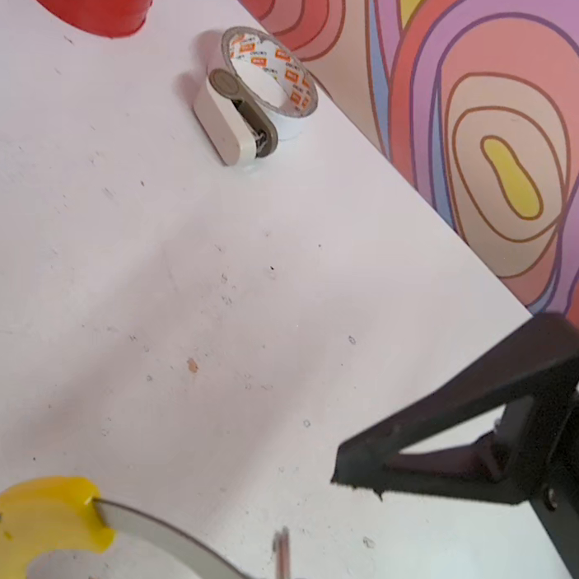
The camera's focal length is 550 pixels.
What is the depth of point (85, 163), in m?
0.330
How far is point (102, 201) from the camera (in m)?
0.323
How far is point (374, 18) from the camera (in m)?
0.546
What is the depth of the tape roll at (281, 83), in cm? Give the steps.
Actual span ≈ 9.0 cm
Edges: (239, 27), (303, 119)
Span in pixels = √((303 - 239)² + (119 - 27)²) = 112 px
Depth = focal length × actual span / span in pixels = 550 × 9.0 / 112 = 44.2 cm
